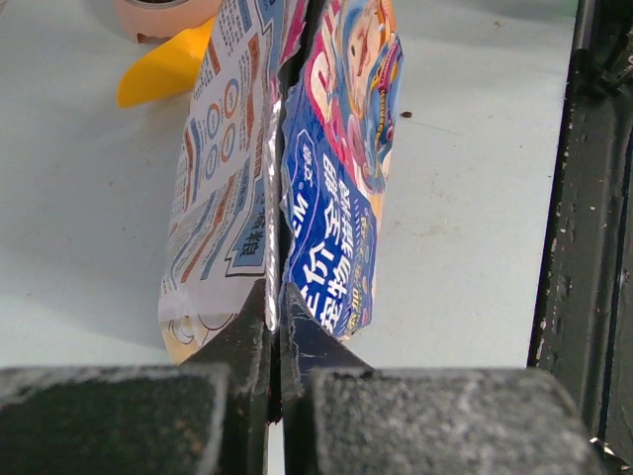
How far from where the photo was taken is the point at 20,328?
1.361 ft

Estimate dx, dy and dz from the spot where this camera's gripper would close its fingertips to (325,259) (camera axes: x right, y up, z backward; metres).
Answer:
(0.018, 0.008, -0.044)

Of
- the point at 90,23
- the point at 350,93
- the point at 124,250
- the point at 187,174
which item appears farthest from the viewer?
the point at 90,23

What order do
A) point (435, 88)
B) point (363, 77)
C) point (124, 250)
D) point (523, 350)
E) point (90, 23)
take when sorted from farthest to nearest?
point (90, 23), point (435, 88), point (124, 250), point (523, 350), point (363, 77)

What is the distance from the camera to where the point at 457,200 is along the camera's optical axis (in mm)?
445

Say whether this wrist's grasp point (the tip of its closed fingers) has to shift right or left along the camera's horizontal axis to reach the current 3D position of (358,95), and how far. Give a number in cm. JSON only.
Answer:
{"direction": "right", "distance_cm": 3.9}

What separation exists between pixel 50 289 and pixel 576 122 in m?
0.58

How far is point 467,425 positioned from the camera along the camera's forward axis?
0.03 meters

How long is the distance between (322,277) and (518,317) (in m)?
0.29

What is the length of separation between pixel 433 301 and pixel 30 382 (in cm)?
41.0

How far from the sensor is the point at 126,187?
0.46m

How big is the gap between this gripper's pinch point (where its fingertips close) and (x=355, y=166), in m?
0.12

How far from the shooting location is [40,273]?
0.43 meters

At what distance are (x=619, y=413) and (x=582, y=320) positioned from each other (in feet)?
0.27

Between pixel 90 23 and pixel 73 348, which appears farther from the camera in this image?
pixel 90 23

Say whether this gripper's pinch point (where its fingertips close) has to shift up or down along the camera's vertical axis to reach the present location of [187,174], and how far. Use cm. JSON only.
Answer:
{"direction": "up", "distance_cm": 6.7}

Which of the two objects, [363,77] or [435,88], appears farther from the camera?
[435,88]

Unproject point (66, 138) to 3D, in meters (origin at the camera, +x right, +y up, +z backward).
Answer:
(-0.293, 0.117, -0.476)

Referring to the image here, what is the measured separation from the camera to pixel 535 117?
469 millimetres

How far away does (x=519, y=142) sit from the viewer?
461 millimetres

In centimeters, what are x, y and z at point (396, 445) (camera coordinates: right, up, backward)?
(0.6, -1.5, -3.1)

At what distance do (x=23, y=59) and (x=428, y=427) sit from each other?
25.89 inches

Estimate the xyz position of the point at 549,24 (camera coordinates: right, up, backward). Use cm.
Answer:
(26.5, 24.3, -50.3)

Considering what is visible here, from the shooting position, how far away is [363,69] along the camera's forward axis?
10.37 inches

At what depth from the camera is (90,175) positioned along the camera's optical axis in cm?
46.1

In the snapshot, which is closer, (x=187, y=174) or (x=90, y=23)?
(x=187, y=174)

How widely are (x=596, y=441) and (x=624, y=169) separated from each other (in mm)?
261
